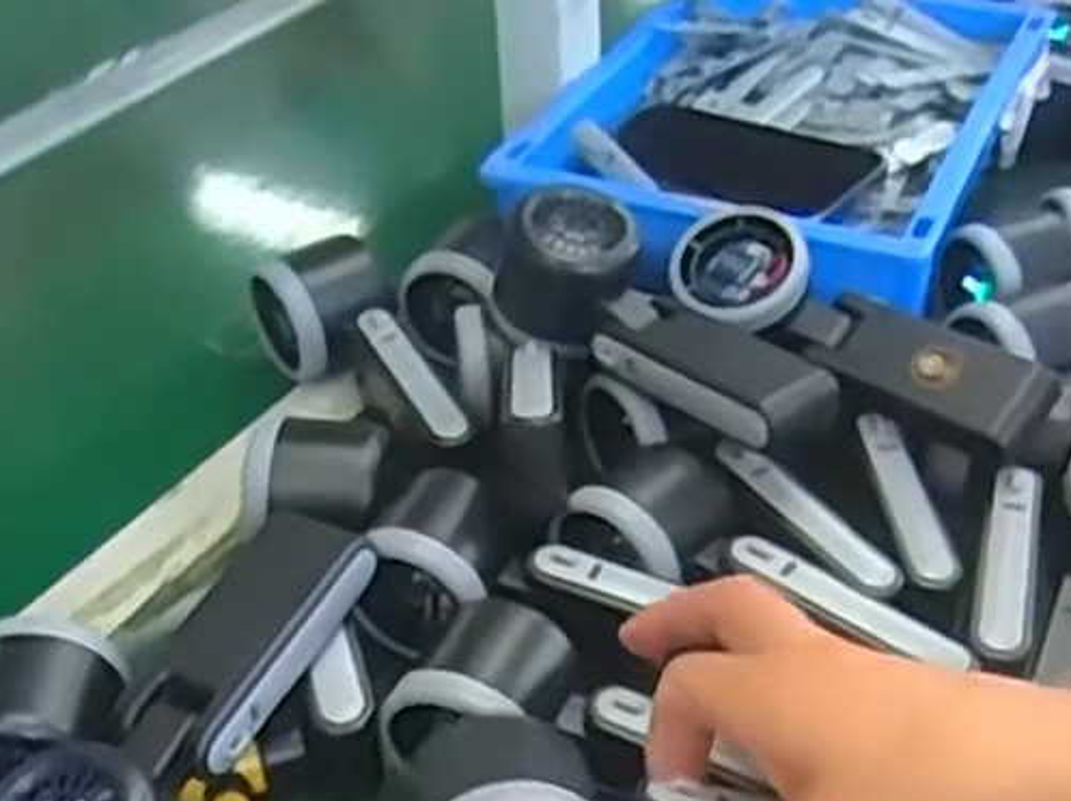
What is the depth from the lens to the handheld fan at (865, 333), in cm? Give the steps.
Edges: (682, 236), (1041, 420)
Physical span across the line of sight ≈ 16.5 cm
Span in pixels = √((1041 − 682)² + (420 − 236)²) = 403 px
Focal length ≈ 1480 px
Distance = focal length × physical span / span in pixels = 1480 × 16.5 / 403 = 60.6 cm
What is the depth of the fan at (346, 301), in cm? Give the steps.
Edges: (327, 239), (451, 447)
Physical span across the line of sight ≈ 10.7 cm
Span in pixels = √((451 − 327)² + (447 − 239)²) = 242 px
Distance = focal length × physical span / span in pixels = 1480 × 10.7 / 242 = 65.4 cm
